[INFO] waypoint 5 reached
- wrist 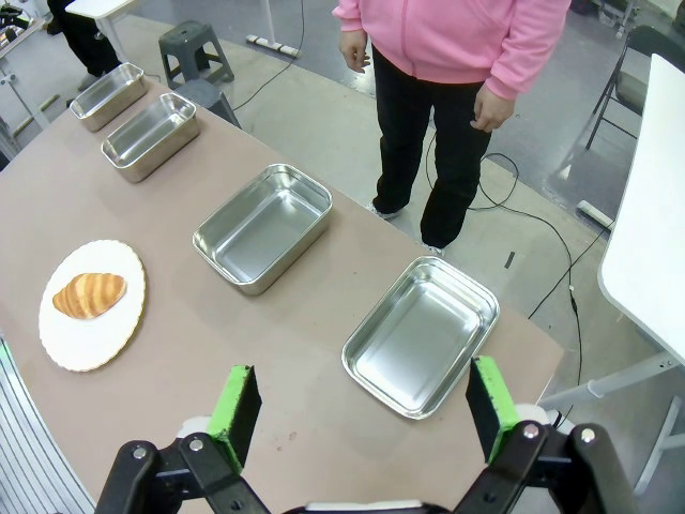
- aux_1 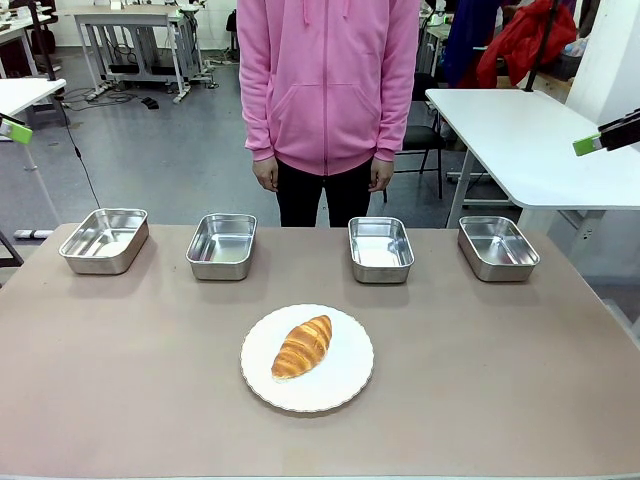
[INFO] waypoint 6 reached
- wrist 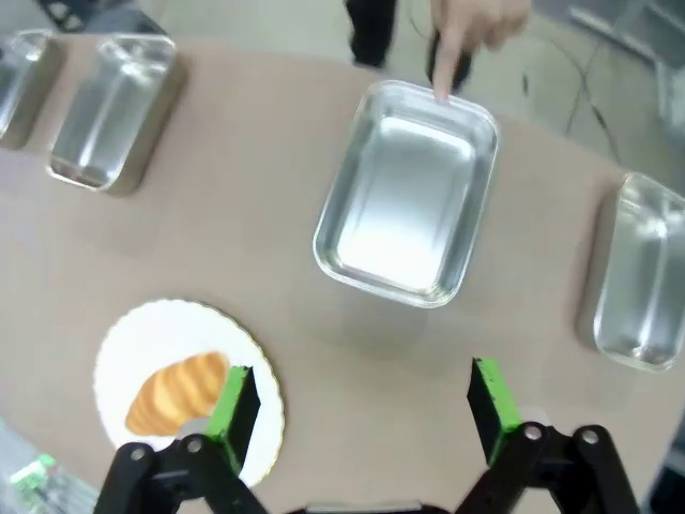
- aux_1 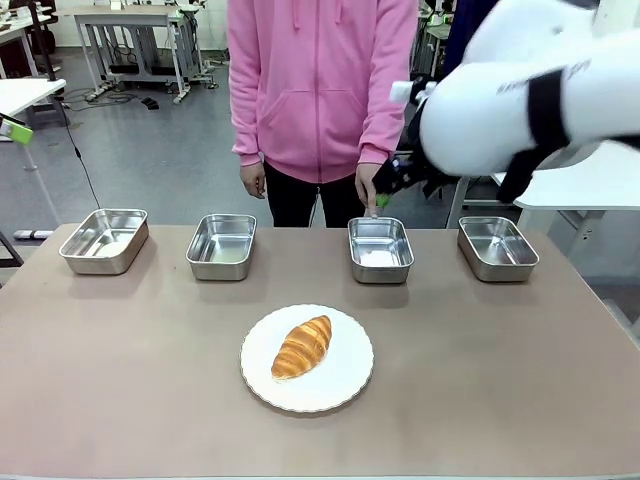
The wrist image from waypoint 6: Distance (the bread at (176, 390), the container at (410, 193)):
29.2 centimetres
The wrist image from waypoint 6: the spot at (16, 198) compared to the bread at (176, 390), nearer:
the bread at (176, 390)
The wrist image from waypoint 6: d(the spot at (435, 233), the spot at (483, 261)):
5.5 centimetres
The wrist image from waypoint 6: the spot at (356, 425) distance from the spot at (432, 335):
11.5 centimetres
